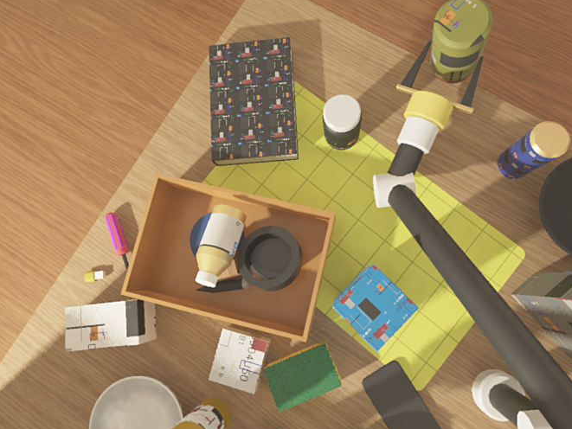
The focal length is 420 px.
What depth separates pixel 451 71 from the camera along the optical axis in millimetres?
652

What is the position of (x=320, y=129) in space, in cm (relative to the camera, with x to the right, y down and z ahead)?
(6.2, -15.2, 74.5)

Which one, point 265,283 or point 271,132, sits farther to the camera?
point 271,132

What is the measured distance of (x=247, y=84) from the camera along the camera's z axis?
0.740 meters

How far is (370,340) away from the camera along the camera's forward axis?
50.6 centimetres

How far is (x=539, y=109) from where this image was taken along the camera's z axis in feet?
4.791

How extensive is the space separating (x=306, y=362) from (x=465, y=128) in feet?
1.565

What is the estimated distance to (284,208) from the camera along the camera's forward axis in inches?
27.39

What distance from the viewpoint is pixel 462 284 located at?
46.7 centimetres

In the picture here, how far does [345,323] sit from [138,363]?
359mm

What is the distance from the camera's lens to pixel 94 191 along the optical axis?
1631 mm

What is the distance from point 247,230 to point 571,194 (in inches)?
21.43

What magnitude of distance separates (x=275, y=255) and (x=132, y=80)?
1.309 meters

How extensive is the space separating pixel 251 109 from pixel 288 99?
67 millimetres

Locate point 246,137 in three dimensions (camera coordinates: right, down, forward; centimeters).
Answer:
(-6.8, -13.4, 72.5)

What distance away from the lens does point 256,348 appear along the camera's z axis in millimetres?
672

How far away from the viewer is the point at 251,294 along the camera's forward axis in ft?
2.337

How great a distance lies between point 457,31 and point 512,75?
1117 mm

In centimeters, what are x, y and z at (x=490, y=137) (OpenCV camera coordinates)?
(35.2, -13.2, 70.4)
